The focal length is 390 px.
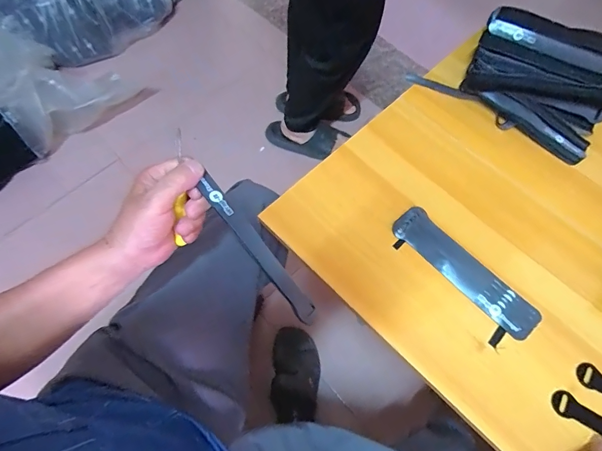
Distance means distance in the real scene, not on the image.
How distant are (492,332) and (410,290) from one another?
0.10 metres

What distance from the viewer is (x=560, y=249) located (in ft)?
1.81

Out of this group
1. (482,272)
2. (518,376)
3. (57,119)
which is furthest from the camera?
(57,119)

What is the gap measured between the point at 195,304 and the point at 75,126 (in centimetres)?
88.2

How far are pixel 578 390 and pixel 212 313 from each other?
448mm

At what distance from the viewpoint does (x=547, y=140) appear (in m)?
0.56

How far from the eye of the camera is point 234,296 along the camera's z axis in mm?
536

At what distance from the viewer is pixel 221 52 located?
1.26 meters

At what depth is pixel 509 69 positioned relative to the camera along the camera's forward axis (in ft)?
1.80

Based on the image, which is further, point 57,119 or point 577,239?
point 57,119

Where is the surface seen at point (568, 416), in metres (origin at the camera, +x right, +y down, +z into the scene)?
(0.293, 0.209, 0.423)

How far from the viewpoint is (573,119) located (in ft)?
1.83

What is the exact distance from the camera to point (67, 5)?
1.09 meters

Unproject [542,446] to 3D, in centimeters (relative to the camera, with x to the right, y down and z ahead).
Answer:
(25.9, 23.7, 41.4)

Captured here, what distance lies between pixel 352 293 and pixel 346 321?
1.498ft

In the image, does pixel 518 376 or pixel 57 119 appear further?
pixel 57 119

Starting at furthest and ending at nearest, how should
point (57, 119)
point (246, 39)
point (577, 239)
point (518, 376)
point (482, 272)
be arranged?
point (246, 39)
point (57, 119)
point (577, 239)
point (482, 272)
point (518, 376)

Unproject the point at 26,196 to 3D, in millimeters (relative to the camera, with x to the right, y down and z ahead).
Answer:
(-779, -82, 1107)

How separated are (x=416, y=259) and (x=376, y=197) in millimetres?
98

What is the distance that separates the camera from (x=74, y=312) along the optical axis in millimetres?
385

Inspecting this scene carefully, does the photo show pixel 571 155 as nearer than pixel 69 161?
Yes

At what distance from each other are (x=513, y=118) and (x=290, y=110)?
22.99 inches

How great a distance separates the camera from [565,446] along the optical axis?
0.41 metres
